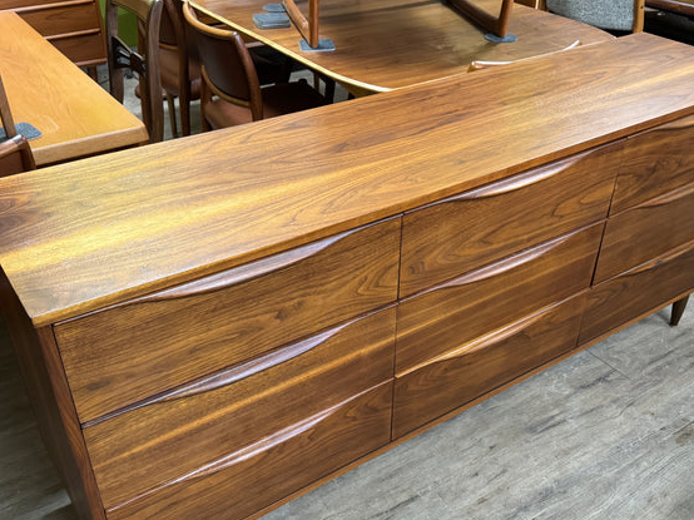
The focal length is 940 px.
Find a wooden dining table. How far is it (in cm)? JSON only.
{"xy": [362, 23], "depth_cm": 285.4}
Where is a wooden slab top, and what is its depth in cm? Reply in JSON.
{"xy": [327, 172], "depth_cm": 189.7}
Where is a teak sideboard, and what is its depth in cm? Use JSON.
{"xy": [352, 273], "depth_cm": 184.7}
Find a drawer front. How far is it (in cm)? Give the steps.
Pixel: (226, 318)
Opposite edges: (68, 376), (396, 256)
Apparent span = √((396 - 68)² + (376 - 256)²) = 349 px
Real span ≈ 63.8 cm
Depth = focal length · real span / apparent span = 940 · 63.8 / 349 = 171.8 cm
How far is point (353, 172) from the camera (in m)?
1.901
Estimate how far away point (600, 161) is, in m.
2.164
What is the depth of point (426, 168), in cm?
192.8
